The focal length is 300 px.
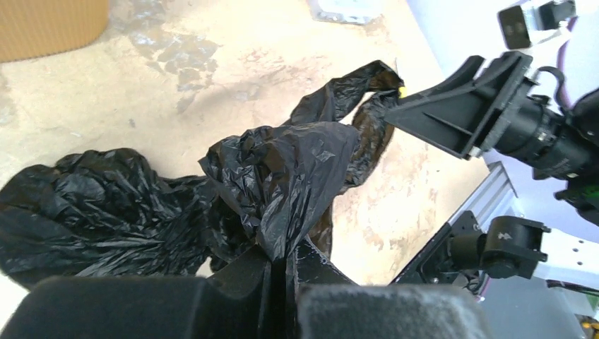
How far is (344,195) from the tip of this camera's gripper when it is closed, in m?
0.333

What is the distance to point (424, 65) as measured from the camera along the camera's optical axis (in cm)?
65.9

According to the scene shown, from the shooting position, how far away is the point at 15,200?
0.841ft

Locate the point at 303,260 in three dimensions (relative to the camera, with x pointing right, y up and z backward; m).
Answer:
(0.000, -0.028, -0.095)

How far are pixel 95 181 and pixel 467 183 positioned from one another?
0.660m

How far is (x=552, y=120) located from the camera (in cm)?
27.8

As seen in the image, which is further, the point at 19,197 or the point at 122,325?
the point at 19,197

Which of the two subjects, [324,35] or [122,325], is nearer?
[122,325]

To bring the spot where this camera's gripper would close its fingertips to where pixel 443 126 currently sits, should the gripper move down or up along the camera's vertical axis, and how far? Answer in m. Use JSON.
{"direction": "up", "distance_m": 0.066}

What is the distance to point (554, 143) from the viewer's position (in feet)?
0.902

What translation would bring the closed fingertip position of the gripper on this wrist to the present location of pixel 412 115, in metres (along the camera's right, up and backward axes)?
(0.108, 0.077, -0.134)

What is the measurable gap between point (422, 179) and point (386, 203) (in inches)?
4.41

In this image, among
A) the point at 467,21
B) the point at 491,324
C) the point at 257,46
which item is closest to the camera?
the point at 257,46

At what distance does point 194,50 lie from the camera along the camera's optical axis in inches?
15.64

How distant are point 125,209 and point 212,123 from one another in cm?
15.8

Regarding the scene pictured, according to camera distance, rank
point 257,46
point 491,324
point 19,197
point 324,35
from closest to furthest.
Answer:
point 19,197, point 257,46, point 324,35, point 491,324

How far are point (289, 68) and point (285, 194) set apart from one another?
399 millimetres

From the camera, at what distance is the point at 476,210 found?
63.8 cm

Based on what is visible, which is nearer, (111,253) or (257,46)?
(111,253)

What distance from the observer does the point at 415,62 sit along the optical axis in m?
0.645

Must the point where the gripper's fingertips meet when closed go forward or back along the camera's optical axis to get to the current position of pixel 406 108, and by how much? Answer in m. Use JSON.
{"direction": "forward", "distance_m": 0.131}

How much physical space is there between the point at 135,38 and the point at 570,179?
1.670ft

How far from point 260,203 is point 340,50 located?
0.488 meters

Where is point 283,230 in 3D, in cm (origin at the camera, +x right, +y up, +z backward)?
(-0.7, -2.0, -10.5)

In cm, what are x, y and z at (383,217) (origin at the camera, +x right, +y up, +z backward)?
(13.1, -7.5, -50.4)

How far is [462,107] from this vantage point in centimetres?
27.1

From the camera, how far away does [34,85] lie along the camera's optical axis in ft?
0.991
